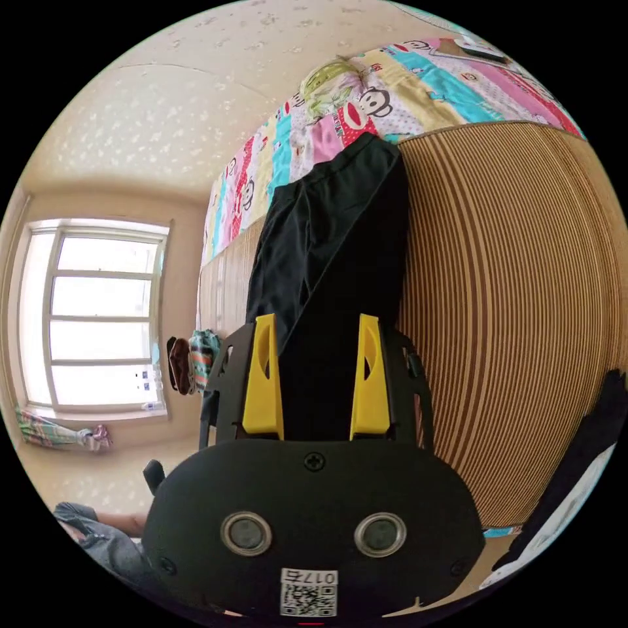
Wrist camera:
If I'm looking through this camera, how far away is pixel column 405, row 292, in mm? around 250 millimetres
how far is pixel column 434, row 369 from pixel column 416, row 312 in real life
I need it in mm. around 84 millimetres
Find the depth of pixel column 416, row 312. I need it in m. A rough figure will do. around 0.24 metres
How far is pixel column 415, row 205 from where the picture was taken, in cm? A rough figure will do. around 22 centimetres
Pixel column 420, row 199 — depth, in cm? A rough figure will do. around 22 centimetres
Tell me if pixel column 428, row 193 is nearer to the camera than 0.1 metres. no
